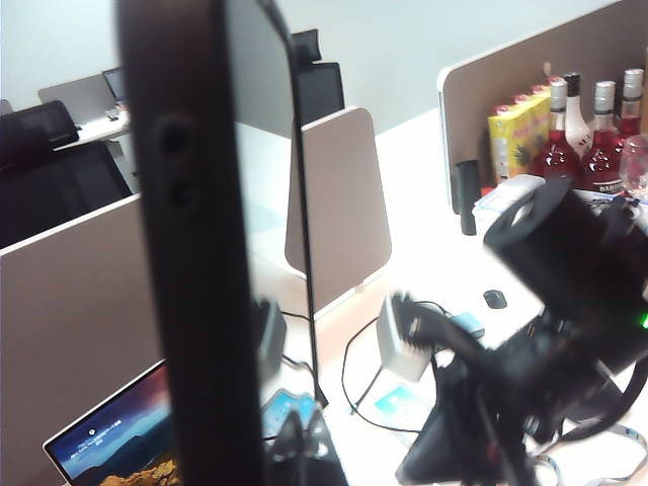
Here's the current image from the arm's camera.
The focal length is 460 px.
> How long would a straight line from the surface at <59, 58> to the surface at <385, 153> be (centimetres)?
Close to 285.9 cm.
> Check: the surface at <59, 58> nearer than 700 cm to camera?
Yep
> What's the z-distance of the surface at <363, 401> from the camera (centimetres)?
About 67.3 cm from the camera.
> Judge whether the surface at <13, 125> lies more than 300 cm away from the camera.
Nope
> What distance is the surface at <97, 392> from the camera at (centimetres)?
61.5 cm from the camera.
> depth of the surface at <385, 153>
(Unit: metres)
Its depth is about 1.651 m.
